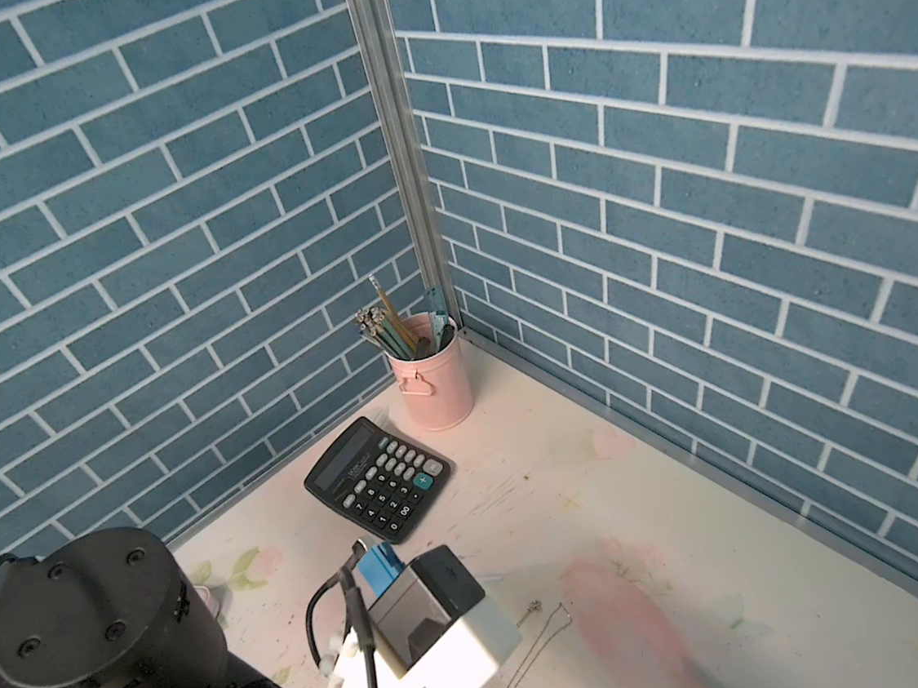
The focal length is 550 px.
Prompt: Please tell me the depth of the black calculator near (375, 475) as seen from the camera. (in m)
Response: 0.676

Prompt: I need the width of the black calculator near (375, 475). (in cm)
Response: 14.9

